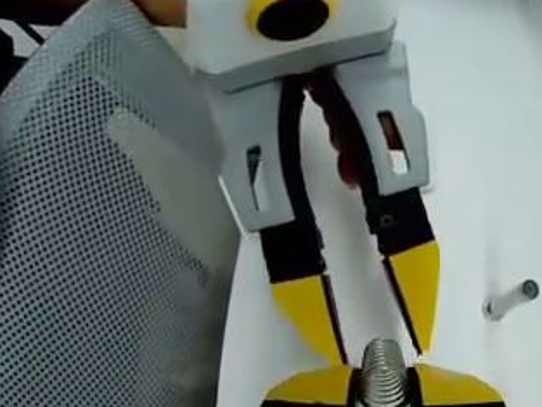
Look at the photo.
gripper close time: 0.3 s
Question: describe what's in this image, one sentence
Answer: A gripper with black and yellow fingers is over a white surface near a metal coil spring, with a grey perforated panel on the left.

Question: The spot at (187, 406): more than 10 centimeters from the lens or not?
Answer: Yes.

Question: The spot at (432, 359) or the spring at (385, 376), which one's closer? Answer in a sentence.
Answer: Measured from the camera, the closer of the spring at (385, 376) and the spot at (432, 359) is the spring at (385, 376).

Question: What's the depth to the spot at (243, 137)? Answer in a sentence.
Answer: The camera sees the spot at (243, 137) at a depth of 14.3 centimeters.

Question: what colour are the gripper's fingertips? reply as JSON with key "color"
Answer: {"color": "yellow"}

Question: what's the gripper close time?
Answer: The gripper close time is 0.3 s.

